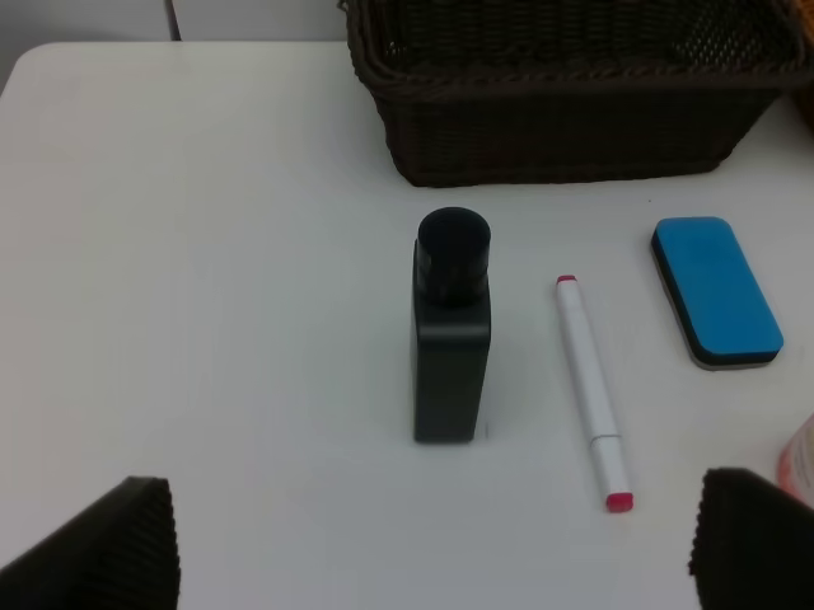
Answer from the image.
1. Question for the scene: gripper goes 9 centimetres ahead in its facing direction — is the pump bottle seen at (449,332) still beyond it? Return a boolean.
true
2. Tell me which way, left or right, the TCP should go for the pump bottle seen at (449,332).
right
